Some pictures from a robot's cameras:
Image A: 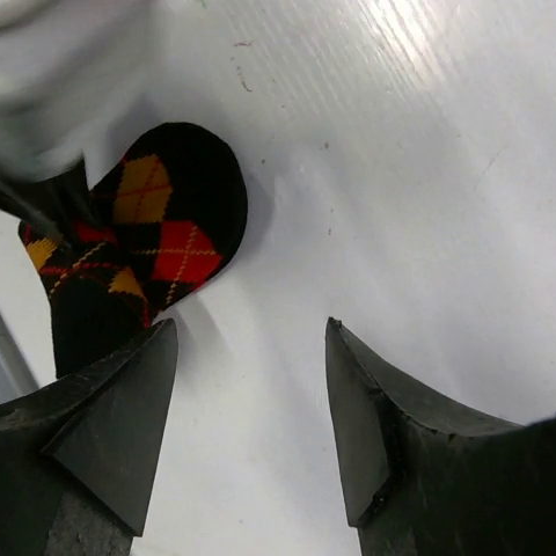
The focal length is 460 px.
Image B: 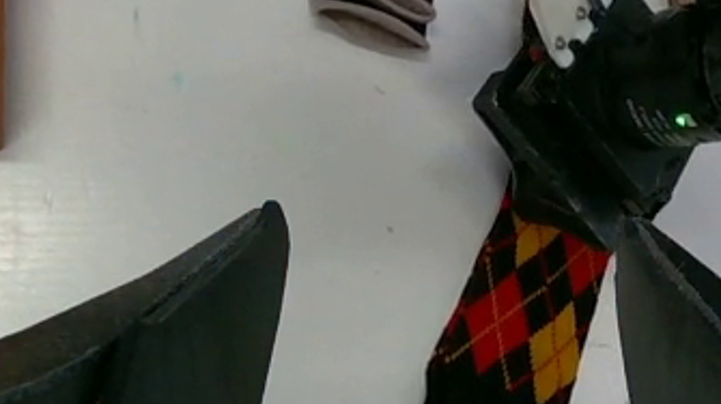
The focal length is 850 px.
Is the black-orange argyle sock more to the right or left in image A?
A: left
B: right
A
